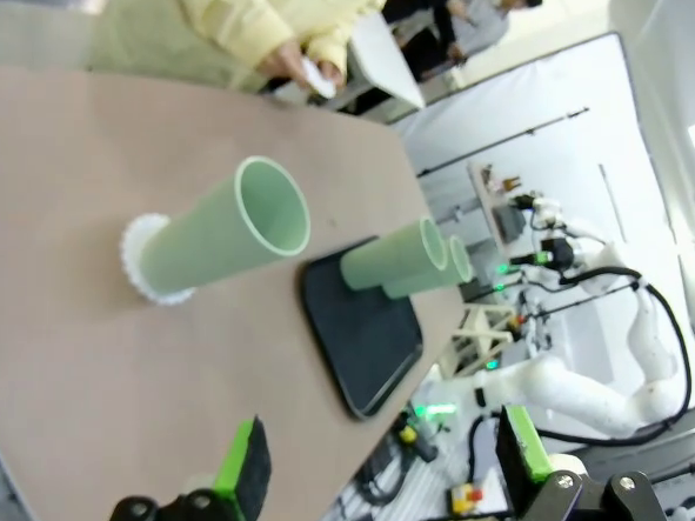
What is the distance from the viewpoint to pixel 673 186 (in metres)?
3.204

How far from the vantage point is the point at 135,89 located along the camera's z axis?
451mm

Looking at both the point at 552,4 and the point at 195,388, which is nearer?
the point at 195,388

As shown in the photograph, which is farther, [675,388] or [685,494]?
[685,494]

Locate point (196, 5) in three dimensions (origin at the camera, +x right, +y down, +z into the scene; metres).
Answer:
(-0.231, -0.397, 0.554)

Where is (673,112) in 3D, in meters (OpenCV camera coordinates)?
(2.814, -1.312, 2.784)

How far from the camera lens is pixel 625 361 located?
226.6 cm

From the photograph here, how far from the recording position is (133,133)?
43.2cm

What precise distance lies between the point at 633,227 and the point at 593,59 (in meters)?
1.335

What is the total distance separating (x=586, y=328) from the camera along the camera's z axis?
2485 millimetres

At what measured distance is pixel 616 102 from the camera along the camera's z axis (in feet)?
8.709

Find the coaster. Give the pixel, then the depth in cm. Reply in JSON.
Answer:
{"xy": [138, 242], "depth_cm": 39.8}

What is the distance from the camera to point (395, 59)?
1.616 metres

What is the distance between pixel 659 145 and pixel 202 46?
411.2cm

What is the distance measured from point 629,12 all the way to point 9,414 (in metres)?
4.368

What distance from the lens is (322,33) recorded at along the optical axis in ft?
2.489

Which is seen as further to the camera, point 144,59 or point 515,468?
point 144,59

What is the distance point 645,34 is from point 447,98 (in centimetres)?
198.3
